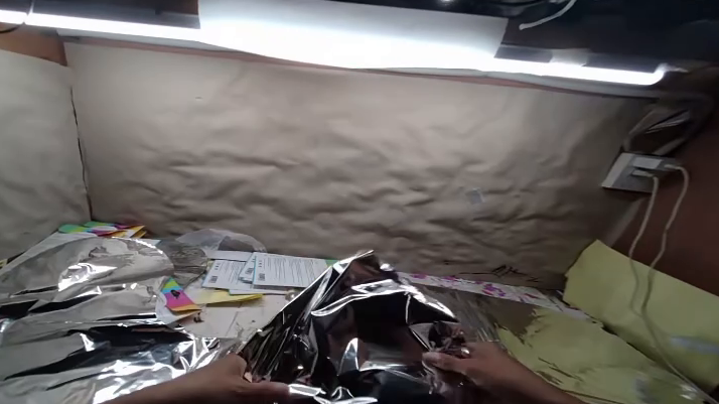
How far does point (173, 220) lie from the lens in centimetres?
68.9

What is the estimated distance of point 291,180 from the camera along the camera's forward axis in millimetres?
663

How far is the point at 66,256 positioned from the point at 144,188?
9.60 inches

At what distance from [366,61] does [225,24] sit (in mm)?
183

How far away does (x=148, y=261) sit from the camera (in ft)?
1.821

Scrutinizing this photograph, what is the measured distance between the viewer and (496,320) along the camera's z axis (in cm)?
65.3

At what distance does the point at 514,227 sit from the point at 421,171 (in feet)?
0.932

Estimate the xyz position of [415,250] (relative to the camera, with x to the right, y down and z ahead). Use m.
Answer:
(0.128, 0.157, 0.777)

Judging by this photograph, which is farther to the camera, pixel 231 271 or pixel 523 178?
pixel 523 178

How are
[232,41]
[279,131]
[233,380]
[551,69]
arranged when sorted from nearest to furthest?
[233,380]
[232,41]
[551,69]
[279,131]

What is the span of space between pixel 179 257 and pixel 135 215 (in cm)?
18.6

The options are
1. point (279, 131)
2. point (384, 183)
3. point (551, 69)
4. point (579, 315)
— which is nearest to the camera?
point (551, 69)

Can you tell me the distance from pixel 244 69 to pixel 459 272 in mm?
757

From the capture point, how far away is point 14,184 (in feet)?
1.423

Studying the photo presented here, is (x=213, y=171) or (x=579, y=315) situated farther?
(x=579, y=315)

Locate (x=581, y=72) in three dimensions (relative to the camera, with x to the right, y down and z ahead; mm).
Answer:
(265, -207, 462)

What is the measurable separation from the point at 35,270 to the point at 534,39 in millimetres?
903

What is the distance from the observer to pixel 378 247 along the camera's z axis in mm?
761

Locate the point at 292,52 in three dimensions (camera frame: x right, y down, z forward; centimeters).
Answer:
(-8.9, -25.2, 41.8)

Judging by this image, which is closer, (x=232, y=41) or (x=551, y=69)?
(x=232, y=41)

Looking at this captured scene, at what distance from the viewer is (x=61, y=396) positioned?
28.8cm

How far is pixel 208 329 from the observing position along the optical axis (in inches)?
17.72

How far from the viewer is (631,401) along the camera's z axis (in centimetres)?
54.9
